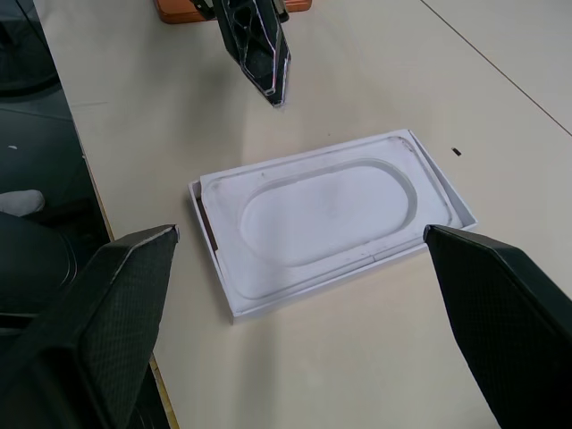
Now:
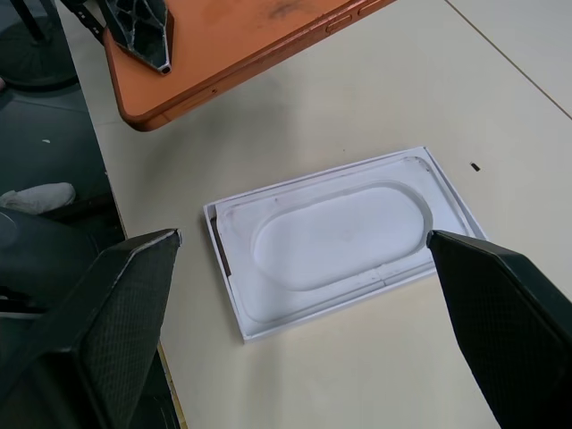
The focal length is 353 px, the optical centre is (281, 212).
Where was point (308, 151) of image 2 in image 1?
[293, 133]
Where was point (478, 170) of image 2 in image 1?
[459, 154]
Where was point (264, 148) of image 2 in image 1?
[249, 130]
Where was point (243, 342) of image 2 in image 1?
[233, 320]
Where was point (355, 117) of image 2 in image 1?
[338, 102]
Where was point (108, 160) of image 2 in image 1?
[86, 139]
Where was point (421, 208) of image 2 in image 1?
[405, 188]
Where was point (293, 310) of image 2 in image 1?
[284, 286]
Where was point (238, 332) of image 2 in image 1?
[227, 308]
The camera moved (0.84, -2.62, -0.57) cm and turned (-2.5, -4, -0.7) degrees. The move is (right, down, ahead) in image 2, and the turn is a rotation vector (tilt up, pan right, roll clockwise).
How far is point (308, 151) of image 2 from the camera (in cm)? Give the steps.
Match in image 1: (293, 133)
Lens distortion: small
Without the rotation = (293, 133) rotated by (2.5, 4, 0.7) degrees = (319, 117)
Parallax in y = 117 - 151 = -34 px
Pixels from centre = 117 - 212 = -95 px
Depth = (focal length * move down - pixels from centre * move ahead) / parallax = (353 * (-2.62) - (-95) * (-0.57)) / (-34) = (-924.86 - 54.15) / (-34) = -979.01 / (-34) = 28.8 cm
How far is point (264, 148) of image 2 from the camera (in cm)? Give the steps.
Match in image 1: (249, 130)
Lens distortion: small
Without the rotation = (249, 130) rotated by (2.5, 4, 0.7) degrees = (275, 114)
Parallax in y = 114 - 148 = -34 px
Pixels from centre = 114 - 212 = -98 px
Depth = (focal length * move down - pixels from centre * move ahead) / parallax = (353 * (-2.62) - (-98) * (-0.57)) / (-34) = (-924.86 - 55.86) / (-34) = -980.72 / (-34) = 28.8 cm
